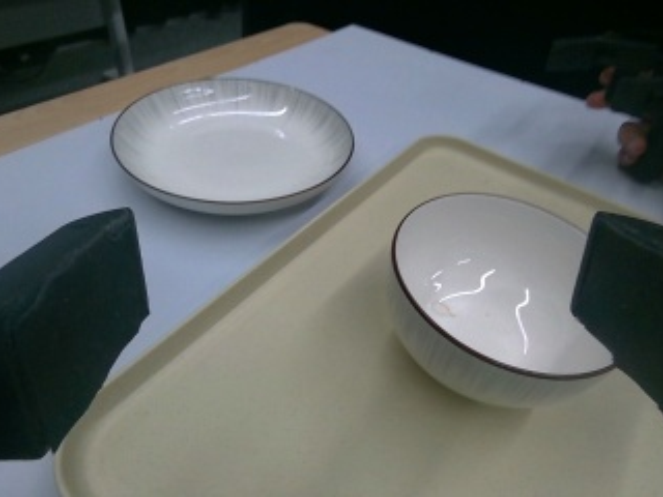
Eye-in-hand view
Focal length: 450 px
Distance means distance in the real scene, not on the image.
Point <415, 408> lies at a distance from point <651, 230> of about 0.17 m.
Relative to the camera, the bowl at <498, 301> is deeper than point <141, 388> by 0.04 m.
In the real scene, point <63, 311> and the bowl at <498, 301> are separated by 0.23 m, point to point.
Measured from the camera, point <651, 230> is 0.08 m away.
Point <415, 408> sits 0.23 m from the camera.
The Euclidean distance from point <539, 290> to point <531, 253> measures 0.02 m.
